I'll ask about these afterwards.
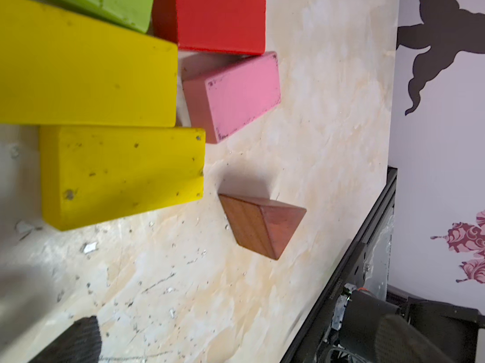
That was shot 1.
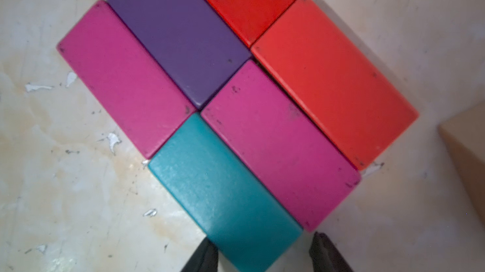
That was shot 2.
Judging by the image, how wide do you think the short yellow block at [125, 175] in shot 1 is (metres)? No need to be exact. 0.03 metres
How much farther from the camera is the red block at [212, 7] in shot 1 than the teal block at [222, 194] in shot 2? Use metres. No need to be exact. 0.04 metres
